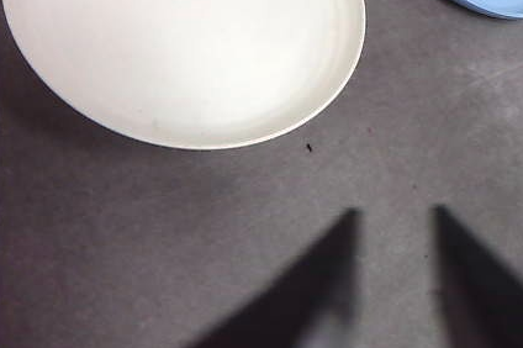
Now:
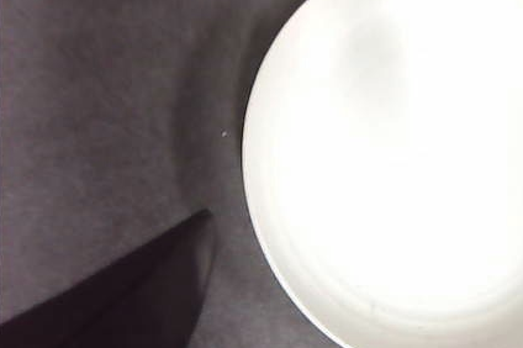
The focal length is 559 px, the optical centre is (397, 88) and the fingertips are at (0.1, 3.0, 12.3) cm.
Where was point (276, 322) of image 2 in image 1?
[67, 147]
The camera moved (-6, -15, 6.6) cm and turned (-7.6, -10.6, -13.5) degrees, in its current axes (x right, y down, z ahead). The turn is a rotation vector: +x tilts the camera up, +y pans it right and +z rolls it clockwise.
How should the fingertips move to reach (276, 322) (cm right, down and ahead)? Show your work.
In image 1: (67, 147)
Lens distortion: small
With the camera's turn undone = (67, 147) rotated by (7.6, 10.6, 13.5) degrees = (197, 11)
Disparity in y = 11 - 322 = -311 px
Pixels from centre = 11 - 88 = -77 px
Depth = (focal length * move down - pixels from centre * move ahead) / disparity = (559 * (-15) - (-77) * 6.6) / (-311) = (-8385 - (-508.2)) / (-311) = -7876.8 / (-311) = 25.3 cm
Right of the camera = (x - centre x) * depth / focal length = (276 - 397) * 25.3 / 559 = -5.5 cm
Down from the camera = (y - centre y) * depth / focal length = (322 - 88) * 25.3 / 559 = 10.6 cm
From the fingertips = (right, down, depth) - fingertips = (-5.5, 10.6, 25.3) - (0.1, 3.0, 12.3) = (-5.6, 7.6, 13.0) cm
Would the fingertips close on that exact spot? no
